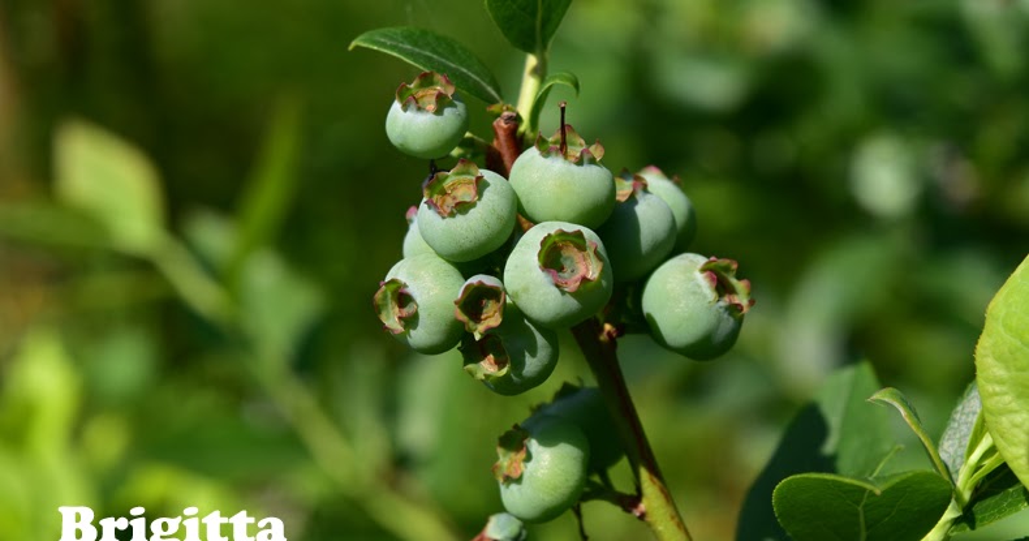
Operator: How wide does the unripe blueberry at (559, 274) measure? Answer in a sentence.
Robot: To grasp the unripe blueberry at (559, 274), the gripper must open about 1.1 cm.
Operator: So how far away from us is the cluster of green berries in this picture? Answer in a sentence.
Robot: The cluster of green berries is at a depth of 17.1 cm.
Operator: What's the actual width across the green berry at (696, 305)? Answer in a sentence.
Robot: To grasp the green berry at (696, 305), the gripper must open about 1.1 cm.
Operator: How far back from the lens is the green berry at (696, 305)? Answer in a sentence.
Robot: Judging by eye, the green berry at (696, 305) is 18.3 cm from the camera.
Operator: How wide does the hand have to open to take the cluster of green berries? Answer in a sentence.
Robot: The span of the cluster of green berries from edge to edge is 4.3 cm.
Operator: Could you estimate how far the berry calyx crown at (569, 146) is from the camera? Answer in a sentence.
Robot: The berry calyx crown at (569, 146) appears at a camera distance of 18.0 cm.
